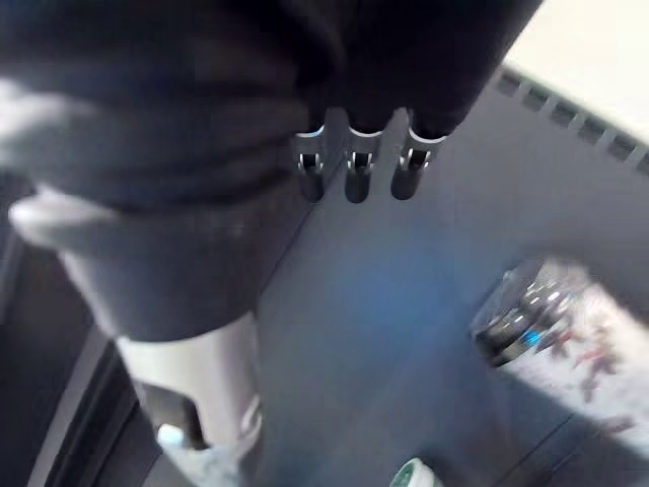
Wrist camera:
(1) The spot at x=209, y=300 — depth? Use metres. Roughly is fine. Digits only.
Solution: 0.06
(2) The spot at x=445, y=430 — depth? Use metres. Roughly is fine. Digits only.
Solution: 0.30
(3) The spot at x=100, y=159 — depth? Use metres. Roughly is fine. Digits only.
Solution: 0.04
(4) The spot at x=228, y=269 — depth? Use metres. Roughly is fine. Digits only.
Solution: 0.06
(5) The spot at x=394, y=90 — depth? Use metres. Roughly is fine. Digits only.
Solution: 0.07
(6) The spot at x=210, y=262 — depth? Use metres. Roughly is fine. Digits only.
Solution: 0.06
